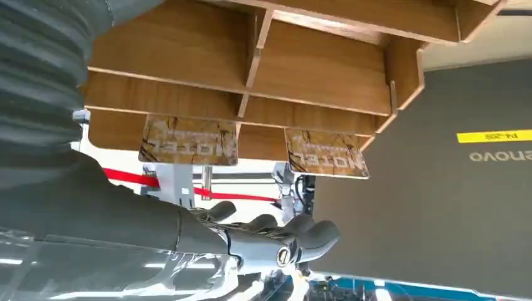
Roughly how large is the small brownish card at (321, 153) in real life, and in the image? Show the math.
Physical size ≈ 5.4 cm
Edge pixels: (288, 150), (362, 157)
Apparent size = √((362 − 288)² + (157 − 150)²) = 74 px
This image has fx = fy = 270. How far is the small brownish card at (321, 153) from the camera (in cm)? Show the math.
Depth = focal length × physical size / apparent size = 270 × 5.4 / 74 = 19.7 cm
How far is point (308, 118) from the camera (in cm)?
19.9
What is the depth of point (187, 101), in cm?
18.6
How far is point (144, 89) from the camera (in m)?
0.182
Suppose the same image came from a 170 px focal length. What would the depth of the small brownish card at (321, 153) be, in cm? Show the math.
Depth = focal length × physical size / apparent size = 170 × 5.4 / 74 = 12.4 cm
